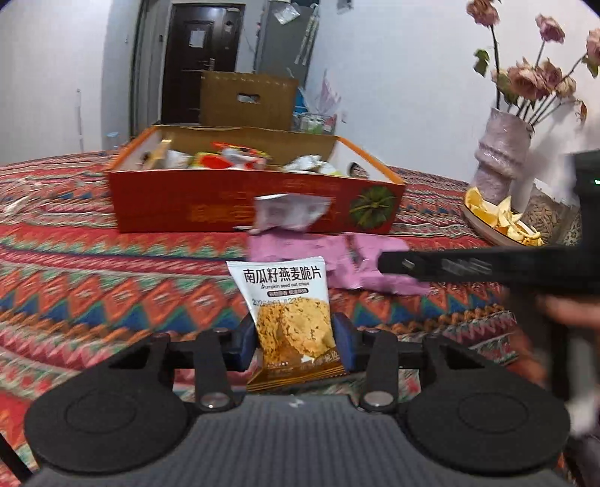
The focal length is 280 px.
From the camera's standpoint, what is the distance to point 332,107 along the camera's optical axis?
192.7 centimetres

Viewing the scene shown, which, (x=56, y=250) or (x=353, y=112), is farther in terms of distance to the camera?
(x=353, y=112)

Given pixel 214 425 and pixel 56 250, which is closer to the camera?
pixel 214 425

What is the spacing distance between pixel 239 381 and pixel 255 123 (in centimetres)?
107.0

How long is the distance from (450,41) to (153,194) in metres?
1.16

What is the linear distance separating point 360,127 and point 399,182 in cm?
139.9

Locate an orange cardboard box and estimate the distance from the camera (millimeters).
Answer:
(180, 204), 255 millimeters

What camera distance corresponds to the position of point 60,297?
16.9cm

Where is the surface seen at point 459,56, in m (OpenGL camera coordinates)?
(0.595, 0.708, -0.715)

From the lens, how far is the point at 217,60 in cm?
358.3

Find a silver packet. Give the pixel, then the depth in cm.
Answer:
(289,214), 24.4 cm

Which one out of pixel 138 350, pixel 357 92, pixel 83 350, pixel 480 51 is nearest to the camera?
pixel 138 350

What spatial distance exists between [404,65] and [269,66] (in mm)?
1868

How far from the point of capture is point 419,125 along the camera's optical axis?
1021mm

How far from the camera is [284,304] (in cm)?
13.9

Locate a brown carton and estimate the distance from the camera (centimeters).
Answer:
[248, 101], 99.9 centimeters

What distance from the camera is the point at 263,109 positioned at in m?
1.02

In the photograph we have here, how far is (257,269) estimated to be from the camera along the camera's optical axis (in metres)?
0.15

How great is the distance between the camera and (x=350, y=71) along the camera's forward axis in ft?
5.29

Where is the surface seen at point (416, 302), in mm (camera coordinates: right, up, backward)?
(112, -50, -244)
